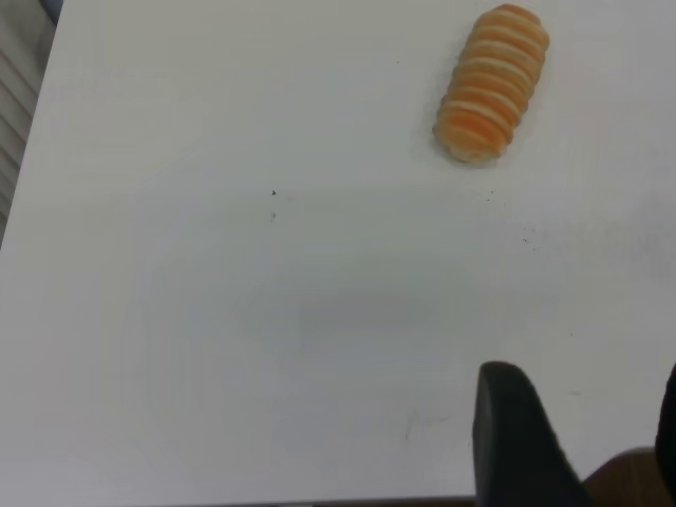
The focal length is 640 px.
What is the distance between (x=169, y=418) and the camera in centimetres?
43.3

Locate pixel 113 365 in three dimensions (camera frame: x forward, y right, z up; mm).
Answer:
(453, -161, -73)

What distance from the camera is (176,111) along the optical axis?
554 mm

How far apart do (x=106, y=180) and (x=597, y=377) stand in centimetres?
39.7

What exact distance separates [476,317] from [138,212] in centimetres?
27.1

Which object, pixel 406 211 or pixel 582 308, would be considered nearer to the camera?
pixel 582 308

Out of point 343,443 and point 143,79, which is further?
point 143,79

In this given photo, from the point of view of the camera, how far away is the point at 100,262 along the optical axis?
49.2cm

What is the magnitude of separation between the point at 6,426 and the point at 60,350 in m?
0.06

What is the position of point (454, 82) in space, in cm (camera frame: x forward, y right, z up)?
(50.6, 8.5, 13.9)

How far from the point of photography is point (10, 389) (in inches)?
17.80

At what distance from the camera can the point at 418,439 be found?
412 mm

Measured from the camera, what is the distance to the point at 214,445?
1.386 ft

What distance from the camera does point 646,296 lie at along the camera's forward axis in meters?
0.45

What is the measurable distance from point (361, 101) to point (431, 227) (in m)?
0.14

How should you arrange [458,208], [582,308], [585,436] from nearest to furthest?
[585,436], [582,308], [458,208]

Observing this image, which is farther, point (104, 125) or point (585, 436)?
point (104, 125)

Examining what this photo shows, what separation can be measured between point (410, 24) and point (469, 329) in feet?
0.97

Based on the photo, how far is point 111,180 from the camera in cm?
52.6

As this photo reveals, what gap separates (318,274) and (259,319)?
0.05 meters

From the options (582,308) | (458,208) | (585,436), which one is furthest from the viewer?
(458,208)

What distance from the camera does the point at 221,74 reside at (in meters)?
0.57

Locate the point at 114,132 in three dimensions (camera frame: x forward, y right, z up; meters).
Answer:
(0.548, -0.194, 0.108)
